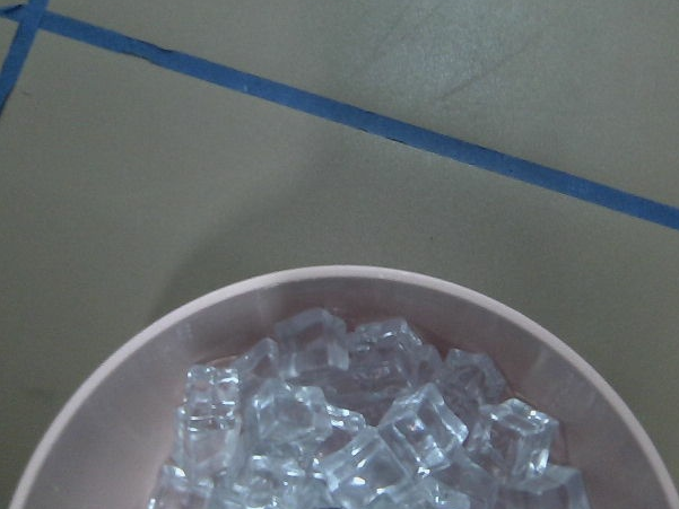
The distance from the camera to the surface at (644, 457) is 15 cm.
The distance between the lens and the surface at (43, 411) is 25 cm.
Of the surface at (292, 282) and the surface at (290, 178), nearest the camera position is the surface at (292, 282).
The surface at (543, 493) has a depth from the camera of 19 cm.
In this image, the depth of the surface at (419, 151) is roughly 25 cm.
